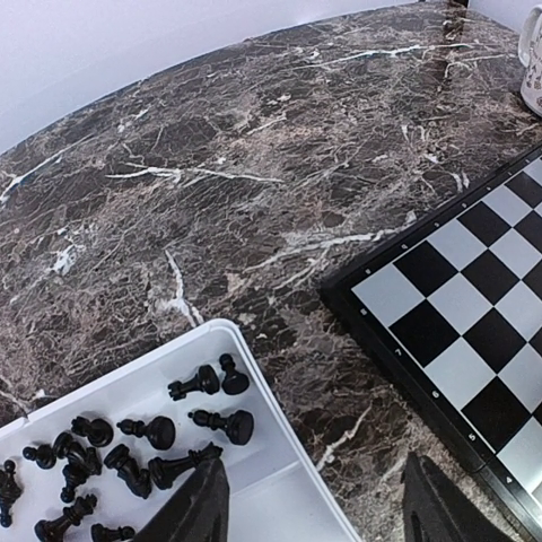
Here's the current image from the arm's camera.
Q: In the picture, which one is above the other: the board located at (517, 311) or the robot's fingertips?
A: In the picture, the board located at (517, 311) is above the robot's fingertips.
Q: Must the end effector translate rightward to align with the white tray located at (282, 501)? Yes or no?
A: no
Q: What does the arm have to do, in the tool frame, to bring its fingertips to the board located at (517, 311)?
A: The fingertips will meet the board located at (517, 311) after a gripper-frame move of 129 mm to the right, 24 mm down and 128 mm forward.
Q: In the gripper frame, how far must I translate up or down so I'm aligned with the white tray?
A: In the wrist camera image, the vertical offset of the white tray from the gripper's pointing line is 96 mm down.
